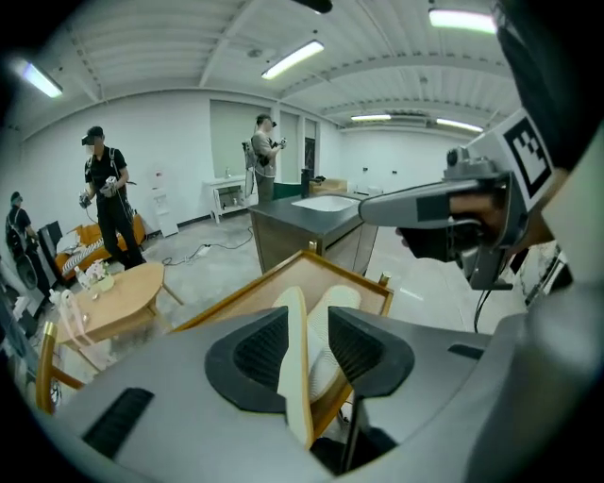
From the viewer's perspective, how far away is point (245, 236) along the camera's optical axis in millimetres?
1995

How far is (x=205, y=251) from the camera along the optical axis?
1593 mm

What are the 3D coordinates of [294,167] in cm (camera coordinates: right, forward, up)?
(-33.0, 398.7, 216.2)

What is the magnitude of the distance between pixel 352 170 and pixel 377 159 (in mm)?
997

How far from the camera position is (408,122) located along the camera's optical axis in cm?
287.4

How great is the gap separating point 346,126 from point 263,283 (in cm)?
602.0

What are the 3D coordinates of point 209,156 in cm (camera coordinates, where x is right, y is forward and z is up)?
(-186.6, 223.6, 163.0)

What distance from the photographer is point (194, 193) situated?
228.6 cm

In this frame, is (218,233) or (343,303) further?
(218,233)

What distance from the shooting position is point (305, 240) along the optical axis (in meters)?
0.491

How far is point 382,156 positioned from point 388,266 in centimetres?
447.5

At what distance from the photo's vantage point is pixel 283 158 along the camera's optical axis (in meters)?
3.587

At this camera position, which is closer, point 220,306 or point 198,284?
point 220,306

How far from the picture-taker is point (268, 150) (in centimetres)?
150.3

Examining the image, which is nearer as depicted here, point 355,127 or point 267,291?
point 267,291

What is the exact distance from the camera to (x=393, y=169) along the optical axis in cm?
407.5

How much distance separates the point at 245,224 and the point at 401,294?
7.893 ft
